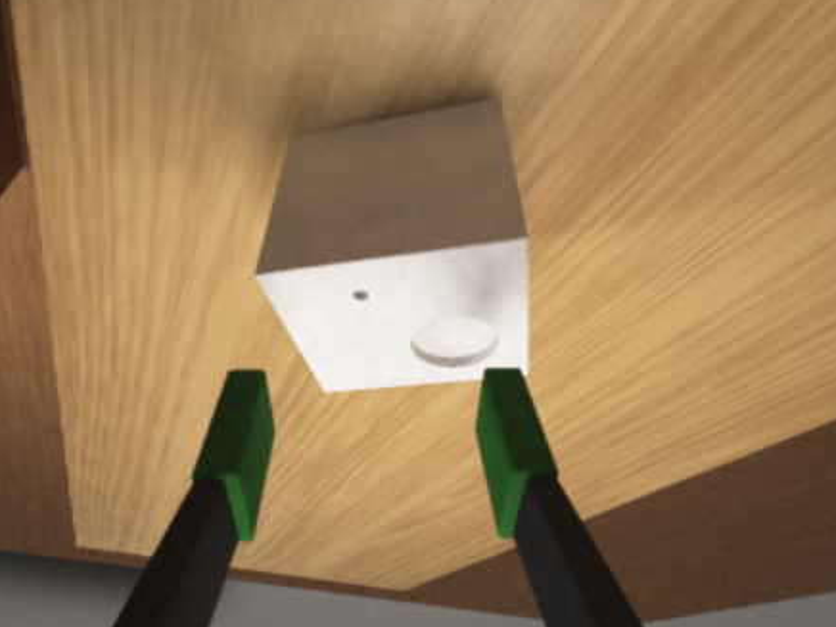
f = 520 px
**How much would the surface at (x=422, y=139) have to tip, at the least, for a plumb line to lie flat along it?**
Approx. 0 deg.

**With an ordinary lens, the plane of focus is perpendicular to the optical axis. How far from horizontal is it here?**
Approx. 51 deg.

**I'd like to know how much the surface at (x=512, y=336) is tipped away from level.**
Approx. 0 deg.

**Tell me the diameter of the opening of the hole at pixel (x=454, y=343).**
Approx. 3 centimeters.

